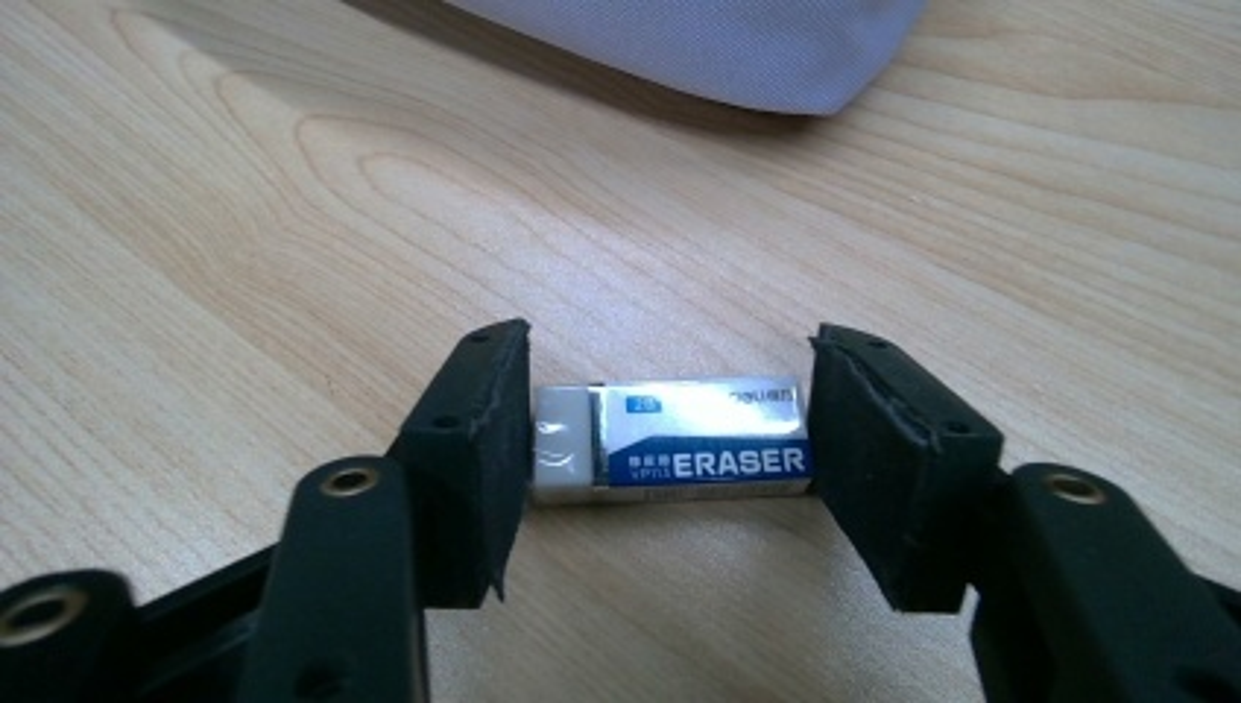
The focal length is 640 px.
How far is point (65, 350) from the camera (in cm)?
12.1
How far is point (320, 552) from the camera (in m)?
0.06
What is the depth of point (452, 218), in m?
0.14
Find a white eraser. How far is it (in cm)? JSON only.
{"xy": [671, 440], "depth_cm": 8.9}
